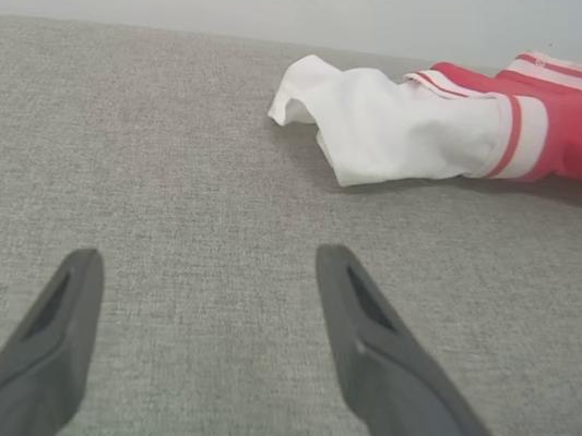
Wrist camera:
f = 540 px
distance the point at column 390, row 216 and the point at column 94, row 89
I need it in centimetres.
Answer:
I'd say 15.5 cm.
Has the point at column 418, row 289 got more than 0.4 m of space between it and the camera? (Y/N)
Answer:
N
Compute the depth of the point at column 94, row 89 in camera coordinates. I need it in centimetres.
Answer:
Estimated at 25.7 cm.
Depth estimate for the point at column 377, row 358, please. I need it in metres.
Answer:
I'd say 0.080 m.
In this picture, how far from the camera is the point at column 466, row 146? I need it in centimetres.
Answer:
It's 22.3 cm away.
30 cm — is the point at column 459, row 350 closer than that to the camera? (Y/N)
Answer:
Y
